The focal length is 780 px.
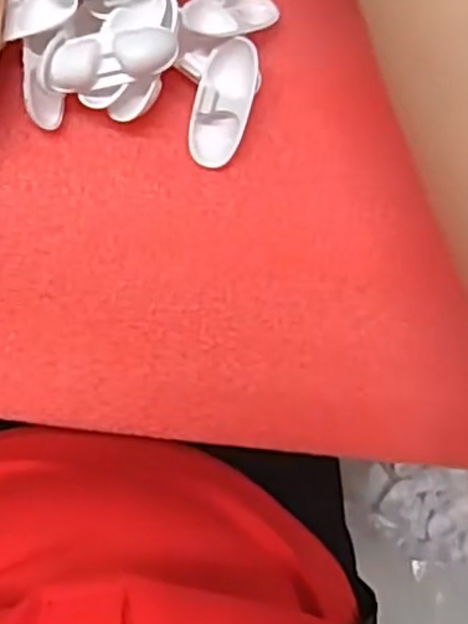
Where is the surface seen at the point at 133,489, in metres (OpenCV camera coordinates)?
(-0.053, 0.089, 0.421)

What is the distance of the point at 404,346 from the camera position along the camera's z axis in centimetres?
38.5

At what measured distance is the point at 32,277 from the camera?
1.144ft

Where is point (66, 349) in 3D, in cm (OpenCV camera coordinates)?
(-7.7, 1.6, 35.9)

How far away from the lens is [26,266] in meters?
0.35

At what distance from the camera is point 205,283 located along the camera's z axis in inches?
14.23

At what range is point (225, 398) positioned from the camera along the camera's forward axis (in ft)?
1.23

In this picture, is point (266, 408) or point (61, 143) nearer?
point (61, 143)

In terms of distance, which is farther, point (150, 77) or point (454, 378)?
point (454, 378)

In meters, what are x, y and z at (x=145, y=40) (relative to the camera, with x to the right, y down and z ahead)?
(-0.036, -0.112, 0.307)

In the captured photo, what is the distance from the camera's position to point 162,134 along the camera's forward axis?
0.35 metres

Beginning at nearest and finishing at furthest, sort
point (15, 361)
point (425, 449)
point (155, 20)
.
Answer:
point (155, 20)
point (15, 361)
point (425, 449)

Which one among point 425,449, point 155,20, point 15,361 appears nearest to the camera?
point 155,20

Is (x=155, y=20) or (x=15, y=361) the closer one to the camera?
(x=155, y=20)

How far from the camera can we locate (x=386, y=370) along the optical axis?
1.265ft

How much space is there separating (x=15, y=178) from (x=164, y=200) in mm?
69

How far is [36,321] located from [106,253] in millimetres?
44

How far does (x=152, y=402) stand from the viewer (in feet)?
1.21

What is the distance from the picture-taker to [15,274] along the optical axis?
34.7 centimetres

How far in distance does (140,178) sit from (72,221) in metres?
0.04

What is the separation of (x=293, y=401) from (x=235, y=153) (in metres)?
0.12

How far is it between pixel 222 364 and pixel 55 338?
78 mm

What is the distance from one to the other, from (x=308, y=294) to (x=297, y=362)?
0.03 meters
